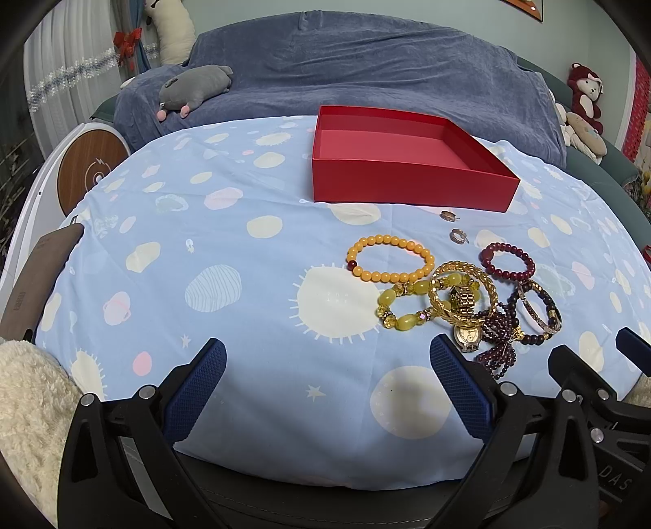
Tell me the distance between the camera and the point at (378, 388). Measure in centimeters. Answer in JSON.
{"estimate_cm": 13.3}
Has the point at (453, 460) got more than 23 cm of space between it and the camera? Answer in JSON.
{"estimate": false}
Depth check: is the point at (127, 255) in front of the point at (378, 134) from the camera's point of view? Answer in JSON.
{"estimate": true}
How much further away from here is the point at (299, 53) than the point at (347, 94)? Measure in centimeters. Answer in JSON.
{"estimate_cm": 13.8}
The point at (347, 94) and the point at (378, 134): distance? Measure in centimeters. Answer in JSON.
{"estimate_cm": 63.8}
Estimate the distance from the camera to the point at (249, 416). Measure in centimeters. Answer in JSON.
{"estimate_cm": 12.1}
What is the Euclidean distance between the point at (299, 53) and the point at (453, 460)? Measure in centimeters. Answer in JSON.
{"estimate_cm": 153.7}
